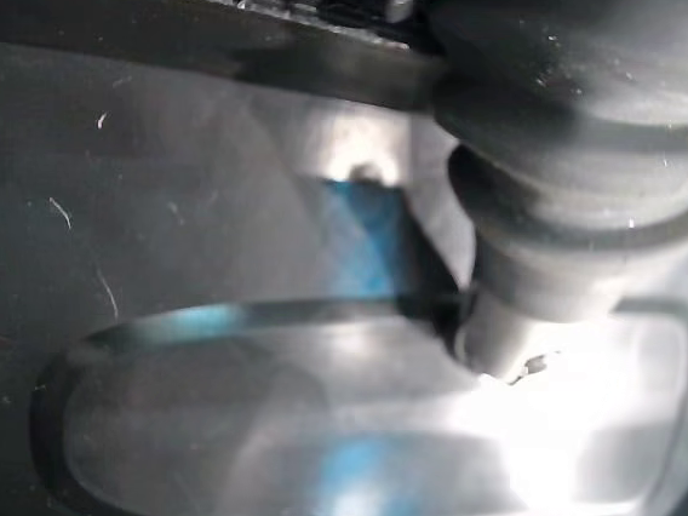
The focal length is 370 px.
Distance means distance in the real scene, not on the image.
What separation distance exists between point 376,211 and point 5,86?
92mm

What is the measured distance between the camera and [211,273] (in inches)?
4.98

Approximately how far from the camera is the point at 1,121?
88 millimetres

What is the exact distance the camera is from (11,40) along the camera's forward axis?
83 mm

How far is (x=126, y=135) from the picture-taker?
10.1 centimetres

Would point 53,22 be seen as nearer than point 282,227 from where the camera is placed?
Yes

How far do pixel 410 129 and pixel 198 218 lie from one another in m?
0.07

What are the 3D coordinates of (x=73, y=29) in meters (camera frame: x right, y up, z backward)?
(-0.057, 0.048, -0.081)

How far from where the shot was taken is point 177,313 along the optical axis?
117 millimetres

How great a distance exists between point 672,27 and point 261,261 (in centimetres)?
12.0

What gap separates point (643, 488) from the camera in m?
0.16

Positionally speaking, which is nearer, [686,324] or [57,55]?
[57,55]

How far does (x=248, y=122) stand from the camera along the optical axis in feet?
0.33

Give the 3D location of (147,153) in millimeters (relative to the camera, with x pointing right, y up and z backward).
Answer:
(-53, 28, -102)

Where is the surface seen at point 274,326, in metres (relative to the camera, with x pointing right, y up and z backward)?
(-0.022, -0.022, -0.119)

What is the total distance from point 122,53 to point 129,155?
0.083 feet

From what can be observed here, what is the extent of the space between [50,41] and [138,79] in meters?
0.02

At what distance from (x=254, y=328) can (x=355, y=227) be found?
4.6 cm

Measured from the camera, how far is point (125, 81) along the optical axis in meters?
0.09

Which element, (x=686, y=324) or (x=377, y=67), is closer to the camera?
(x=377, y=67)

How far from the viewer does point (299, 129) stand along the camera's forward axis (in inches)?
3.98
